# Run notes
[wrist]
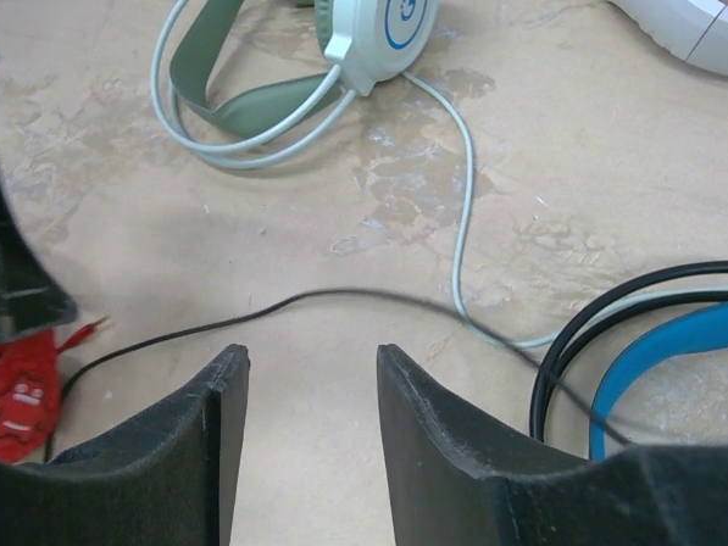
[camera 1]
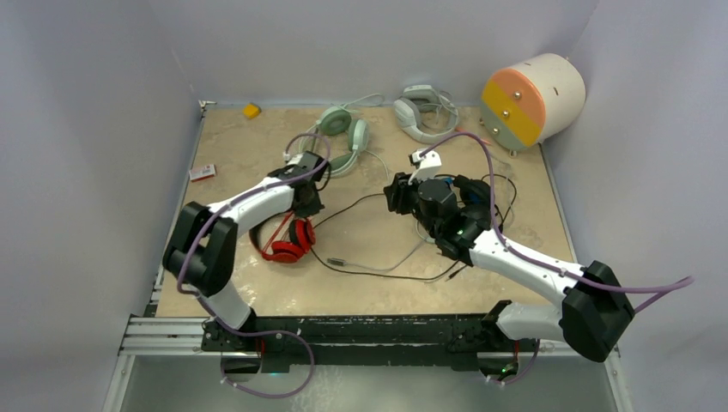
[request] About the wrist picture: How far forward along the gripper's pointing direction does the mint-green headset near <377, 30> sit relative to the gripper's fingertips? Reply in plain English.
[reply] It's 26.0 cm.
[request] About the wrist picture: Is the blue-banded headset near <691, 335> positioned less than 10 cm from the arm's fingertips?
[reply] no
